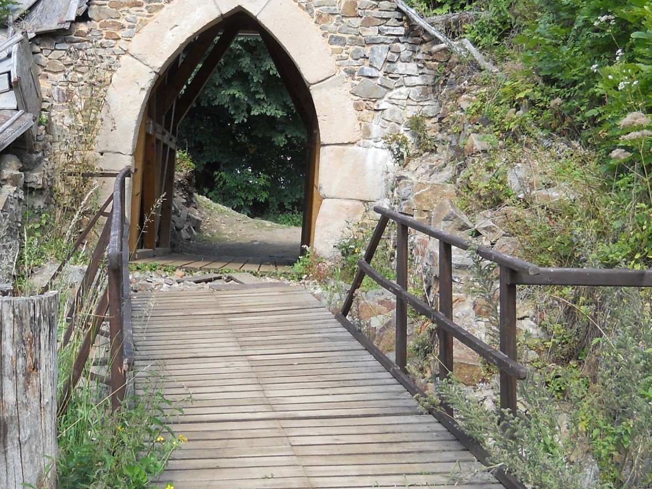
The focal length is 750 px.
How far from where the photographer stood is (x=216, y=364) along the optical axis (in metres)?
4.24

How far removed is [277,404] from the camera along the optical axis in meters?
3.67

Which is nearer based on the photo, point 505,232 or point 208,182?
point 505,232

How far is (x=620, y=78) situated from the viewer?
4531 millimetres

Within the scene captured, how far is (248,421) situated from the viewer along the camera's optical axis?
3464mm

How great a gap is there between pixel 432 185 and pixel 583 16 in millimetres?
1679

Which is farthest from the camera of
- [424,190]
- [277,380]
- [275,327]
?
[424,190]

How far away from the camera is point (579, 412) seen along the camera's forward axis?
3253 millimetres

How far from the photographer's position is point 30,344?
76.6 inches

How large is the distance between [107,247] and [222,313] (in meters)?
2.12

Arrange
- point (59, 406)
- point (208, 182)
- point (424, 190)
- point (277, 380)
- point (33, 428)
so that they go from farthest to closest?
1. point (208, 182)
2. point (424, 190)
3. point (277, 380)
4. point (59, 406)
5. point (33, 428)

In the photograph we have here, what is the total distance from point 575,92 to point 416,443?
3.14 m

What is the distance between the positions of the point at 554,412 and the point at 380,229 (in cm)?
193

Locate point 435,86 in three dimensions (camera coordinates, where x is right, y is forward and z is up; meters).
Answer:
(0.98, 6.90, 1.44)

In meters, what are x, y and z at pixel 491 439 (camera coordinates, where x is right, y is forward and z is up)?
(0.59, 2.78, -0.70)

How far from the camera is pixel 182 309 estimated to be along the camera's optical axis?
546 cm

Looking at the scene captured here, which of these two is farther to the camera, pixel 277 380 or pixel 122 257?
pixel 277 380

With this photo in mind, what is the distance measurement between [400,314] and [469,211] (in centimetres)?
188

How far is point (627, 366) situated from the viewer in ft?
9.54

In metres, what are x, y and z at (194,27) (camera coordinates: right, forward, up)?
(-1.22, 6.77, 2.01)

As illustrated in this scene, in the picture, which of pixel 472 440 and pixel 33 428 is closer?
pixel 33 428

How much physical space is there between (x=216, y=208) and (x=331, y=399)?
33.7 feet

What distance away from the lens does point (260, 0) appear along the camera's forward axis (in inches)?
268
